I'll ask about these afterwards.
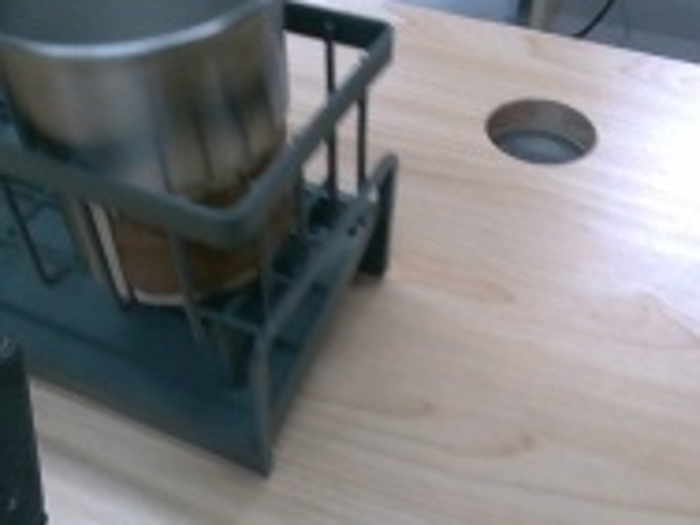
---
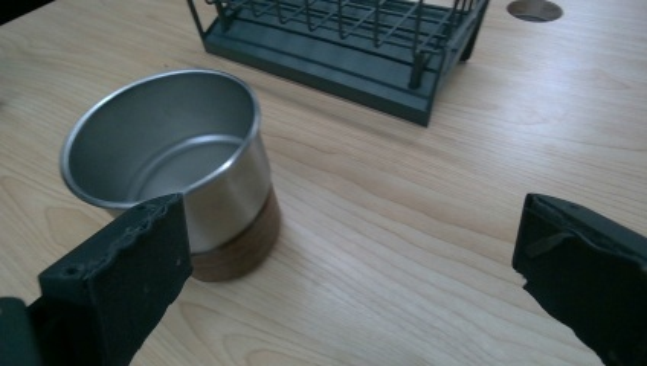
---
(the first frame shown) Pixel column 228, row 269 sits 22.7 cm from the camera.
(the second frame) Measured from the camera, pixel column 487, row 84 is 26.1 cm away.
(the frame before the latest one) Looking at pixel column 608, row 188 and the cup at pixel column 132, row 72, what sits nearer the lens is the cup at pixel column 132, row 72.
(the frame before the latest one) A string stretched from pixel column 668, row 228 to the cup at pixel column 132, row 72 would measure 23.1 cm.
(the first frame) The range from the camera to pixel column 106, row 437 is 25.6 cm.
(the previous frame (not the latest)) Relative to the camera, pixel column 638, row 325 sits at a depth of 28.8 cm.
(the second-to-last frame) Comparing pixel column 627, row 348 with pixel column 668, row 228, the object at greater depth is pixel column 668, row 228.
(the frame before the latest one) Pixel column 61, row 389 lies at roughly 27.0 cm from the camera.
